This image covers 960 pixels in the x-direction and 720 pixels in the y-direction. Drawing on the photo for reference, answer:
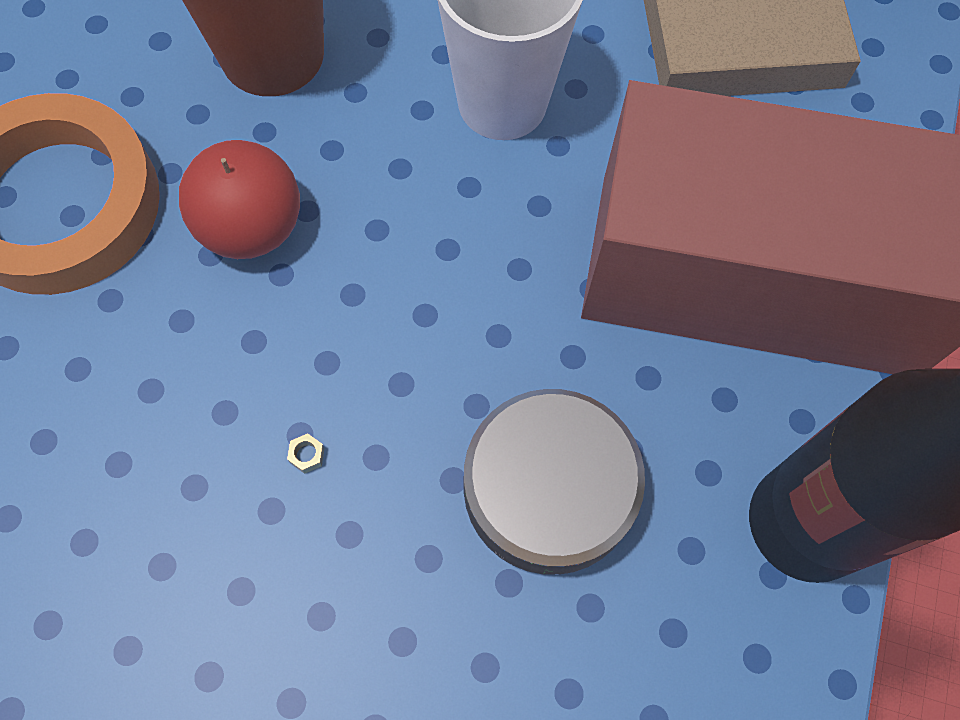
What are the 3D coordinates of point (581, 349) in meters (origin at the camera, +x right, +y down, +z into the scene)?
(0.053, -0.006, 0.516)

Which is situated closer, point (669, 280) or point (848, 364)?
point (669, 280)

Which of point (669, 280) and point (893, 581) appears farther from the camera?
point (893, 581)

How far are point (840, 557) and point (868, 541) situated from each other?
0.04 m

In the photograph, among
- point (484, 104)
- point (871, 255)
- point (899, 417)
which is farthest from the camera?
point (484, 104)

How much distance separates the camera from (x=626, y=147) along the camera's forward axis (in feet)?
1.49

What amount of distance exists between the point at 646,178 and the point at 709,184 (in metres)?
0.03

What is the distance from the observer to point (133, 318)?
1.701ft

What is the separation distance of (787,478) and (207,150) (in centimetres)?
32.1

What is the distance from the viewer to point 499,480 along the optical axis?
45.5 centimetres

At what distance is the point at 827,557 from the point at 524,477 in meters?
0.14

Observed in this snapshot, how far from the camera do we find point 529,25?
0.54 m

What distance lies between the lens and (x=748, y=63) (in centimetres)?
55.0

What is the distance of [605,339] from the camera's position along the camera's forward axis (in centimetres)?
51.9

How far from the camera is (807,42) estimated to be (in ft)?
1.82

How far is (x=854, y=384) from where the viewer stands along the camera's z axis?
512 mm

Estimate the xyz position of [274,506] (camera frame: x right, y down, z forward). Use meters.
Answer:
(-0.101, 0.072, 0.485)
